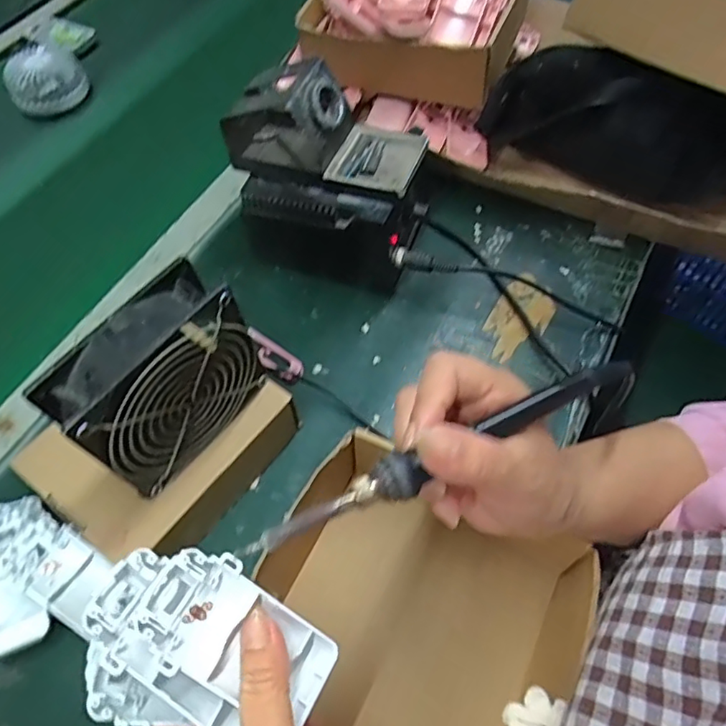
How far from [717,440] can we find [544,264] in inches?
9.62

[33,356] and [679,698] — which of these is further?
[33,356]

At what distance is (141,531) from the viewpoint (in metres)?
0.383

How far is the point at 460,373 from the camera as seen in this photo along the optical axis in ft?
0.899

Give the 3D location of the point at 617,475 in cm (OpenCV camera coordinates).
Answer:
(14.4, 6.4, 32.5)

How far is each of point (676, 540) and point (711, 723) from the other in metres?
0.085

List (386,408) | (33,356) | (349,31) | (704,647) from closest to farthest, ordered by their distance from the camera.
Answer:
(704,647) → (386,408) → (349,31) → (33,356)

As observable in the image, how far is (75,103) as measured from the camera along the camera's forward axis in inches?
28.43

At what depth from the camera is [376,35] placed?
56.9cm

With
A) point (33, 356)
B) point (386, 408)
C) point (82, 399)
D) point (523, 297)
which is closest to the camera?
point (82, 399)

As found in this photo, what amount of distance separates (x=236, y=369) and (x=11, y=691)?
26.3 cm

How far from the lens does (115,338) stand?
0.319 m

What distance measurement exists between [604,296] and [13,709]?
0.561 metres

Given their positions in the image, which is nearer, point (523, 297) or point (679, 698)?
point (679, 698)

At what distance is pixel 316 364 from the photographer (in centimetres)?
50.2

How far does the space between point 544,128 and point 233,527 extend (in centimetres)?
47.6

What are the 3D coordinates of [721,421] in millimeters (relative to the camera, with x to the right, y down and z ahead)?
(231, 38, 371)

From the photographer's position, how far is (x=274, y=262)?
0.557m

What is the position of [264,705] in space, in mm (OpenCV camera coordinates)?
(-43, 148, 250)

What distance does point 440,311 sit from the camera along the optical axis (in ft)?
1.781

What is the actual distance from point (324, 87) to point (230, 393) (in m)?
0.252

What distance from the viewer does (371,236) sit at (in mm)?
510
